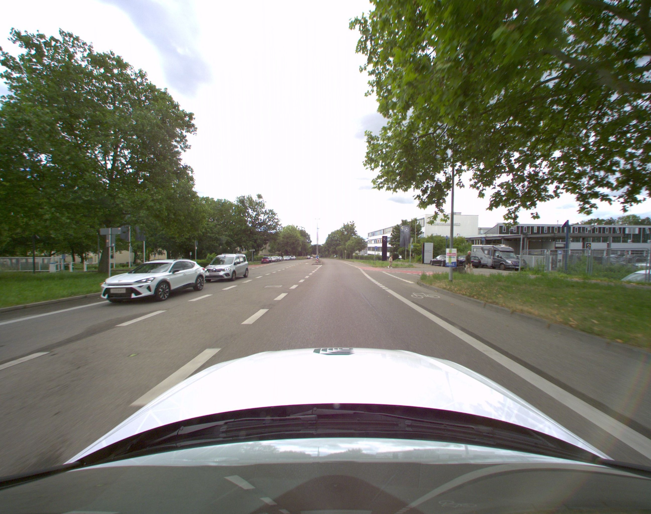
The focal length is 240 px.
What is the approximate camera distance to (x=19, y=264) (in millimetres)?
30374

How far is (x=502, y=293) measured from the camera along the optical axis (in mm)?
7675

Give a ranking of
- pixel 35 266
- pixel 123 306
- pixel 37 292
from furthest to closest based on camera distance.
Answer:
pixel 35 266, pixel 37 292, pixel 123 306

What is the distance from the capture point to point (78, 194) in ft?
51.3

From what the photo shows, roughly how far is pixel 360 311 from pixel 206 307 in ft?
15.4

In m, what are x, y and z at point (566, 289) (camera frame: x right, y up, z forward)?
(7.89, -1.12, 8.13)

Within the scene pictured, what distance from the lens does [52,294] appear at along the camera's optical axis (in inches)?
357

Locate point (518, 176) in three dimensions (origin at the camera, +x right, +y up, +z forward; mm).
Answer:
(4590, 1910, 5932)

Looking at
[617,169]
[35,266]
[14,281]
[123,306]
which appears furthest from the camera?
[35,266]

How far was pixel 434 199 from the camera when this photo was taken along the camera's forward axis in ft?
28.9

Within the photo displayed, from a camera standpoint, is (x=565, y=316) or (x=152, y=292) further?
(x=152, y=292)

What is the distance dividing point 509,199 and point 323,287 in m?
8.78

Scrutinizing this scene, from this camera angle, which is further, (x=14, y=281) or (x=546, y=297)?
(x=14, y=281)

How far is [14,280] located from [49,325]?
9780 millimetres

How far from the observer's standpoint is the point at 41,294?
351 inches

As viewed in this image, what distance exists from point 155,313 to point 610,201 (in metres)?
15.1

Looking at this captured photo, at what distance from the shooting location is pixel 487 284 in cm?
994

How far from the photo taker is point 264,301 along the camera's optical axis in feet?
27.1

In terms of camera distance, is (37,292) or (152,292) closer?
(152,292)

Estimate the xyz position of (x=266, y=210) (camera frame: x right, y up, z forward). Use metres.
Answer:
(-14.39, 9.94, 54.97)

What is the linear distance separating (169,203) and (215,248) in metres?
32.7

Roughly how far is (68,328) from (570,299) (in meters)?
11.9

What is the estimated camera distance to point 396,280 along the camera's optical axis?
562 inches
